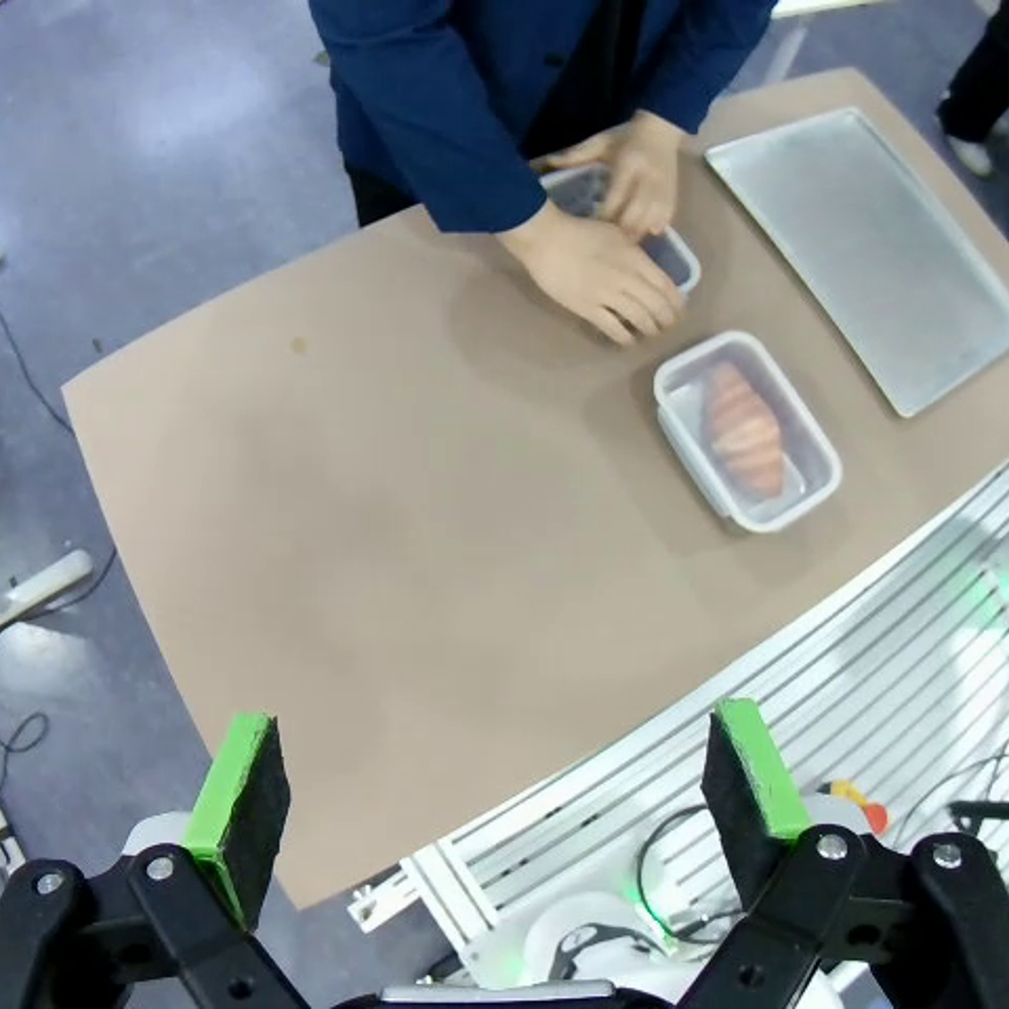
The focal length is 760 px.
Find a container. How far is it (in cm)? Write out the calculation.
Pixel: (745, 429)
Opposite edges: (686, 349), (799, 519)
Size in pixels = √((799 - 686)² + (519 - 349)²) = 204 px
Actual size ≈ 19.9 cm
Distance from the camera = focal length · actual size / size in pixels = 760 · 19.9 / 204 = 74.1 cm
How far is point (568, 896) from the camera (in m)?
0.76
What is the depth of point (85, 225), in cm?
180.5
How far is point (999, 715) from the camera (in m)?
0.84
